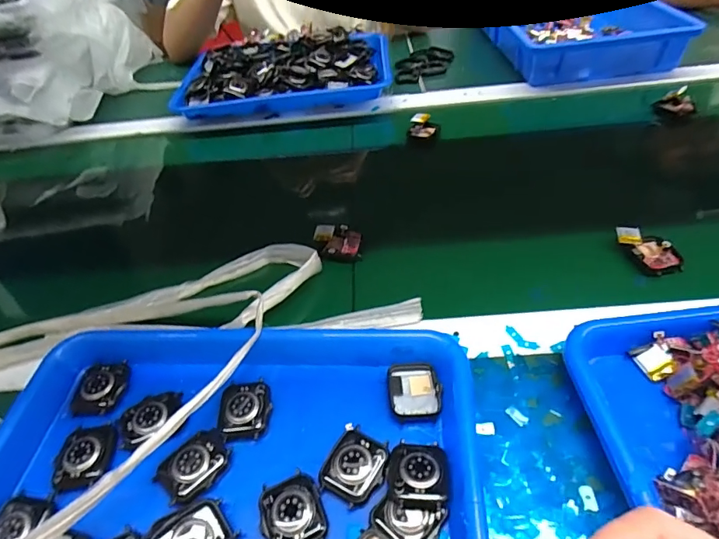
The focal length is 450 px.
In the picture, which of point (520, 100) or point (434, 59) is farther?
point (434, 59)

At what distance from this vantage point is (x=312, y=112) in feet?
2.214

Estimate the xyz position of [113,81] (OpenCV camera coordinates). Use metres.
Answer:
(-0.413, -0.316, 0.763)

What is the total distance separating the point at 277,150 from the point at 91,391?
1.510 ft

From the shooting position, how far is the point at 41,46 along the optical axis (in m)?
0.620

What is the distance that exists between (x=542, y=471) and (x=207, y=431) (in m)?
0.233

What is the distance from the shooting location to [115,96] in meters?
0.771

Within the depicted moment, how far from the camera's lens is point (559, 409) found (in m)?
0.326

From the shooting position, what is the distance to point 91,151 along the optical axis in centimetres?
70.9

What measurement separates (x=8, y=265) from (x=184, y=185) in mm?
1378

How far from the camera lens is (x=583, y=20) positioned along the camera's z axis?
78.3 cm

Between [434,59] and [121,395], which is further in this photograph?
[434,59]

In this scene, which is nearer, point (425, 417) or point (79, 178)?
point (425, 417)

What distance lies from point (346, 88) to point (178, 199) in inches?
69.10

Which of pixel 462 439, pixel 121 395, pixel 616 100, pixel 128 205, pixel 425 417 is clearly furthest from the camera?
pixel 128 205

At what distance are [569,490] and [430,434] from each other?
0.092 meters

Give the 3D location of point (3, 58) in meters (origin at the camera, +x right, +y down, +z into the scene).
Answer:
(-0.493, -0.292, 0.628)

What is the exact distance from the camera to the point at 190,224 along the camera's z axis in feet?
7.427

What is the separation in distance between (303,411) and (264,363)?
56 mm

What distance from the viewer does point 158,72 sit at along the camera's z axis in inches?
32.62

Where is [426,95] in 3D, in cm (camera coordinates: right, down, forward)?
(9.9, -25.7, 67.0)

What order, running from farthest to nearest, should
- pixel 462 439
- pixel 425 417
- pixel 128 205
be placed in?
pixel 128 205 > pixel 425 417 > pixel 462 439

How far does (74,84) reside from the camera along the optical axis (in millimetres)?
690
